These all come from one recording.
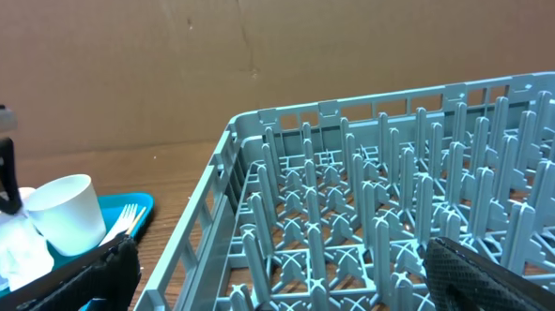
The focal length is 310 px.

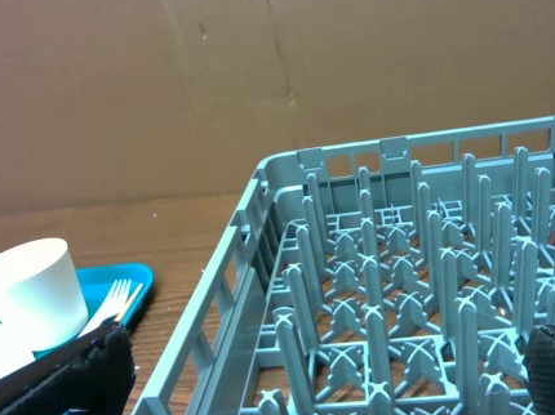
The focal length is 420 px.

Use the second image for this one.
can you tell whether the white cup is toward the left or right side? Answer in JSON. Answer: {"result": "left"}
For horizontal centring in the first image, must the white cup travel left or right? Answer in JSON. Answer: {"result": "right"}
